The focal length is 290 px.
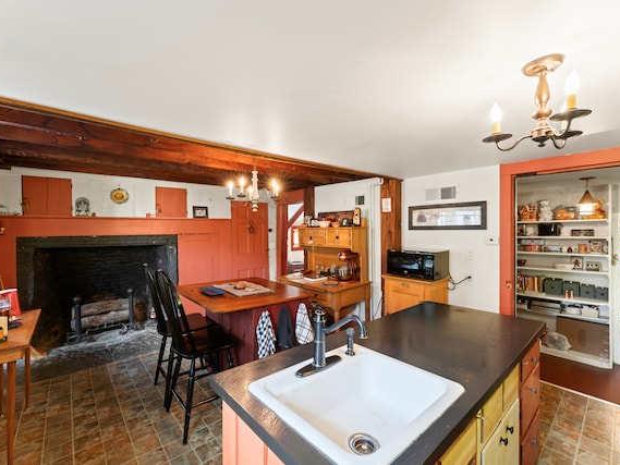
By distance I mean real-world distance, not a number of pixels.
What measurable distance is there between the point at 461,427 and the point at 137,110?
207 centimetres

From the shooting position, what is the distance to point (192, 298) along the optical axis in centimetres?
246

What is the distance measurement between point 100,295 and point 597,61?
5.15 m

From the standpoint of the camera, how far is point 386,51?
3.52ft

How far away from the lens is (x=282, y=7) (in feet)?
2.77

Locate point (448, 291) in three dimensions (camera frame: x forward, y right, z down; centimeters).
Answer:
(344, 164, 70)

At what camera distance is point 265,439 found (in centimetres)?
81

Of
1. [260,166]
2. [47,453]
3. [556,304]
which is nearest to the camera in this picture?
[47,453]

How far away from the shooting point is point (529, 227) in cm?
369

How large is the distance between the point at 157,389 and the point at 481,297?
132 inches

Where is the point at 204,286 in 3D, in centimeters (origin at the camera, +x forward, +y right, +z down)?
(293, -110, 56)

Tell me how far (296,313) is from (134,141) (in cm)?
192

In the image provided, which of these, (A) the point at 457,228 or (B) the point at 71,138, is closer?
(B) the point at 71,138

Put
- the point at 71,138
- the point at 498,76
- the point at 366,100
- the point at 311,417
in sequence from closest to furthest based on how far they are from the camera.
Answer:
the point at 311,417
the point at 498,76
the point at 366,100
the point at 71,138

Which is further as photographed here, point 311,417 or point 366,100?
point 366,100

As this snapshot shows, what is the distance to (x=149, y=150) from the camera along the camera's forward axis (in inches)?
99.1

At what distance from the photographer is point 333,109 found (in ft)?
5.27

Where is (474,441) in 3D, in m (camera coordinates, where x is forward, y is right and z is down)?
(1.03, 0.58, 0.74)

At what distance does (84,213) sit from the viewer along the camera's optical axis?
3425mm

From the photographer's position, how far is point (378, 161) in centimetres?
284

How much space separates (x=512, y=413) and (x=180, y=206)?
4159 millimetres

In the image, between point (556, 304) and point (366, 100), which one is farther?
point (556, 304)

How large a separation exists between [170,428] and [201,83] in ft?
7.40
